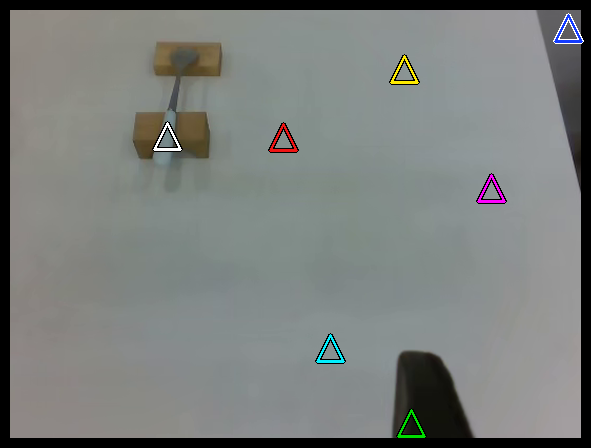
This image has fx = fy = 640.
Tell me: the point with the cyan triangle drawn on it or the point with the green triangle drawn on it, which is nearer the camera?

the point with the green triangle drawn on it

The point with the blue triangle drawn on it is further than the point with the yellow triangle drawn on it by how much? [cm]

34.5 centimeters

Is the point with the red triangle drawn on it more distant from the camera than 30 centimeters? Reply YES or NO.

YES

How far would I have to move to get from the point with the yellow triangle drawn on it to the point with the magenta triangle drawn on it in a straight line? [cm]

14.6 centimeters

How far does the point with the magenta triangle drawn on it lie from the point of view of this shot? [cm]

55.3 centimeters

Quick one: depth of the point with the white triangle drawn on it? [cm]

52.2 centimeters

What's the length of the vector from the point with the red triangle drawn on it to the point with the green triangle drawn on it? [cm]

48.7 centimeters

